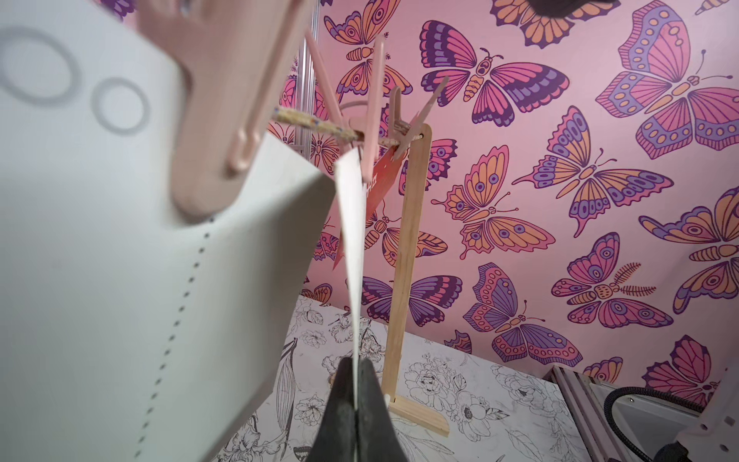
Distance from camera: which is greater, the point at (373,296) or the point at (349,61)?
the point at (373,296)
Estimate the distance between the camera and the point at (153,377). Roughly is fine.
67 millimetres
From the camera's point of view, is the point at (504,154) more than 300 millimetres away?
yes
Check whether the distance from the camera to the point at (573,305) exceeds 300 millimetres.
yes
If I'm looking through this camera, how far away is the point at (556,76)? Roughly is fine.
508 millimetres
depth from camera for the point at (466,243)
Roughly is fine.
641 millimetres
